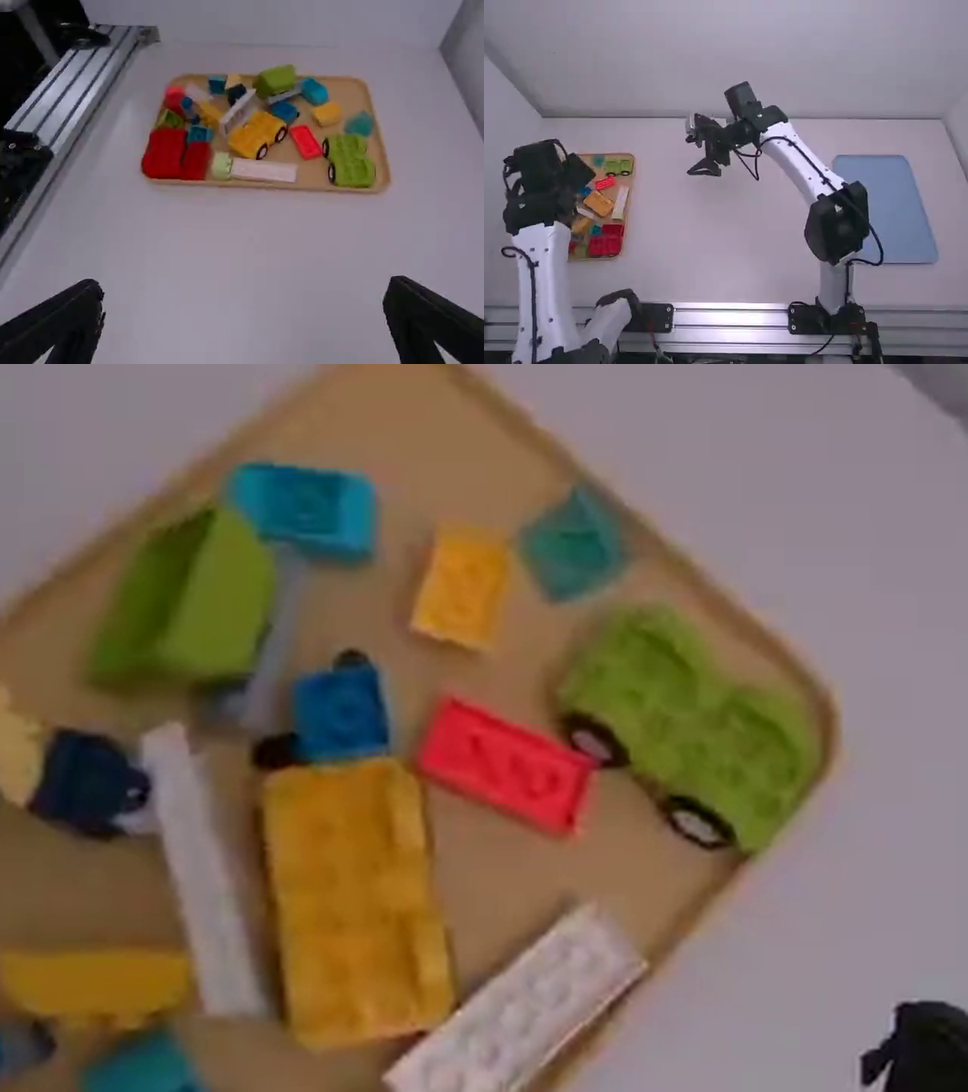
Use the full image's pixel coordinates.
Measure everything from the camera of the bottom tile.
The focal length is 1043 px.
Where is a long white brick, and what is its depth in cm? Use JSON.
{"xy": [517, 1018], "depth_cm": 36.2}
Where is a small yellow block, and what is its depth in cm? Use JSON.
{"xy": [462, 591], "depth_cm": 40.5}
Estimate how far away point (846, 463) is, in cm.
47.5
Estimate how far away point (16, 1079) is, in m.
0.34
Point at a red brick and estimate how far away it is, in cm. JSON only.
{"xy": [503, 765], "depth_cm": 39.4}
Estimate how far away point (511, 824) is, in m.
0.39
